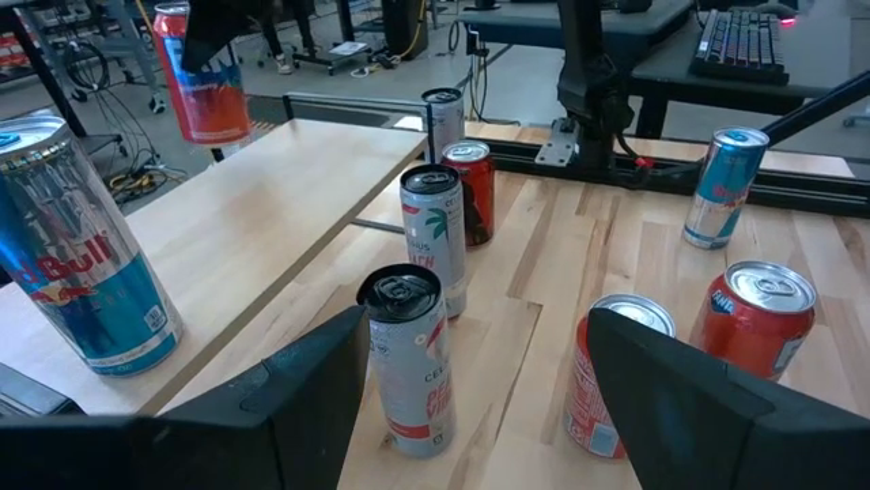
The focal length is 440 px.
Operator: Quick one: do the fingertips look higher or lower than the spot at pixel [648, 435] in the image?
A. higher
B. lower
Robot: A. higher
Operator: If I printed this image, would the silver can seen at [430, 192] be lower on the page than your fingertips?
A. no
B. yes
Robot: A. no
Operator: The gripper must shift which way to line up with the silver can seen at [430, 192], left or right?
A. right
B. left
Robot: B. left
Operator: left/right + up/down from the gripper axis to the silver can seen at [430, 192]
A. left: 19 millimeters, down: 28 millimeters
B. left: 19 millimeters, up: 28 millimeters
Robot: A. left: 19 millimeters, down: 28 millimeters
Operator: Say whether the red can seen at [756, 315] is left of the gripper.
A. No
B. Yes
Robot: A. No
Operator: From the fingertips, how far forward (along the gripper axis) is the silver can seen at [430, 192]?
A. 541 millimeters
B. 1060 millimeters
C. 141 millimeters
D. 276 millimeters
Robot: D. 276 millimeters
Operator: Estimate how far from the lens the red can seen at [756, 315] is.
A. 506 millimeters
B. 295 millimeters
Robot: B. 295 millimeters
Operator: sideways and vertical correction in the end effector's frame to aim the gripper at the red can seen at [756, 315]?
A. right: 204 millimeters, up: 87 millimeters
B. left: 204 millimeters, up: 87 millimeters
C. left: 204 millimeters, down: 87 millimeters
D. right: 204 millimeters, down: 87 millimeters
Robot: D. right: 204 millimeters, down: 87 millimeters
